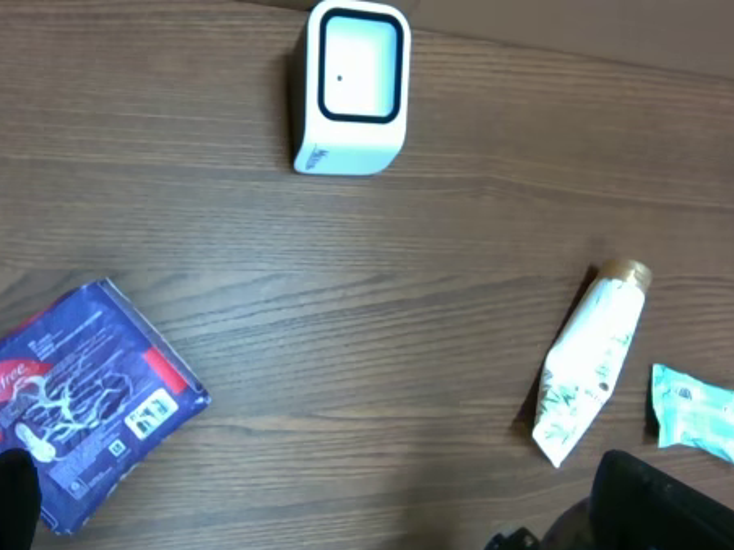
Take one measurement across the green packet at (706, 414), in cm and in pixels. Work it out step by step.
Physical size ≈ 6.9 cm
Opposite edges: (698, 447), (715, 386)
Size in pixels = √((715 − 698)² + (447 − 386)²) = 63 px
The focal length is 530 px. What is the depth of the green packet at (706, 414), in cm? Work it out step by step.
Depth = focal length × physical size / size in pixels = 530 × 6.9 / 63 = 58.0 cm
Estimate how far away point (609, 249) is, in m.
0.574
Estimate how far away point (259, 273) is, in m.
0.454
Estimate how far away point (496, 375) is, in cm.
51.0
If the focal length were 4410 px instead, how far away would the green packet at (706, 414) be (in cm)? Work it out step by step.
Depth = focal length × physical size / size in pixels = 4410 × 6.9 / 63 = 483.0 cm
